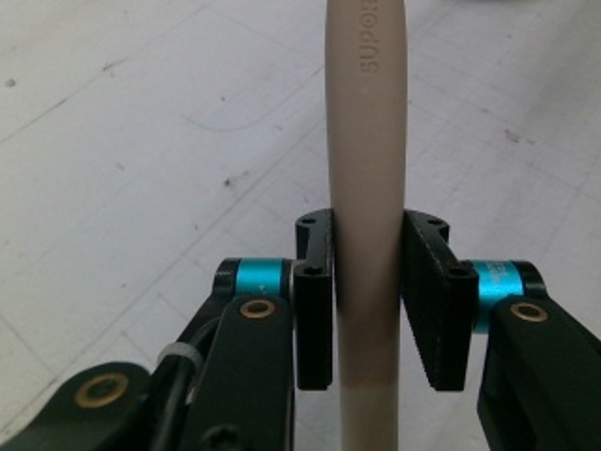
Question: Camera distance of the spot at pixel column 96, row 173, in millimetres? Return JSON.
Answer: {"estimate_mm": 211}

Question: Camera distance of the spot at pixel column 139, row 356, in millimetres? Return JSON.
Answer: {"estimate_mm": 164}

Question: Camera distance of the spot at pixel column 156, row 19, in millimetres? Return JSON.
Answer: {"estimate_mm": 271}

